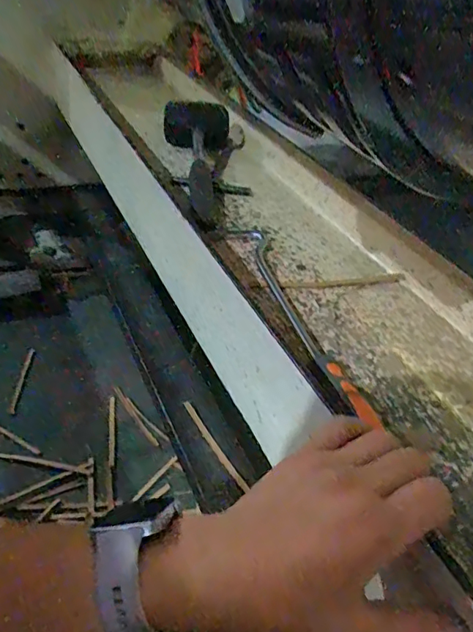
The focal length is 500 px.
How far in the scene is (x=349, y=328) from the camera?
47.0 centimetres

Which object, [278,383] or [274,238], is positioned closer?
[278,383]

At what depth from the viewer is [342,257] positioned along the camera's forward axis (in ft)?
1.84

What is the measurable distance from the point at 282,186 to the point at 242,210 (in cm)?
14.6

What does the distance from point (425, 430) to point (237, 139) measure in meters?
0.57

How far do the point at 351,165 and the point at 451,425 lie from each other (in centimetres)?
37.2

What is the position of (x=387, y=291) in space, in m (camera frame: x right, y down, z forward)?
(0.156, -0.025, 0.521)

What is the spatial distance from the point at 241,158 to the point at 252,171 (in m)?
0.03

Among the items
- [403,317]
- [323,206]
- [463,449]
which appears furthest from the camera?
[323,206]

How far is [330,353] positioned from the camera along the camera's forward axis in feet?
1.41

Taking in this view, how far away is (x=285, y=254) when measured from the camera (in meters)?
0.56

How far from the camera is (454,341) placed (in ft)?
1.53

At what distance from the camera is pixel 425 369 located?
0.43 metres

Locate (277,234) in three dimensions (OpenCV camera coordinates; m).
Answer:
(0.048, -0.095, 0.591)

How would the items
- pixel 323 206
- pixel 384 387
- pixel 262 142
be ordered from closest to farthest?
1. pixel 384 387
2. pixel 323 206
3. pixel 262 142

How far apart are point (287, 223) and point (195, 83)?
0.55 m

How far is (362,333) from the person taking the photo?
465mm

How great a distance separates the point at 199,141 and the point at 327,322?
0.40 meters

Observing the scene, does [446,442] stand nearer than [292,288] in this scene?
Yes

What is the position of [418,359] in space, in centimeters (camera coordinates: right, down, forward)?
(15.9, 3.8, 44.1)

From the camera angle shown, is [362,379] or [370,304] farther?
[370,304]

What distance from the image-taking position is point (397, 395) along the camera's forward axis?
0.40 m

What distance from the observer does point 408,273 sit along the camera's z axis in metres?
0.52
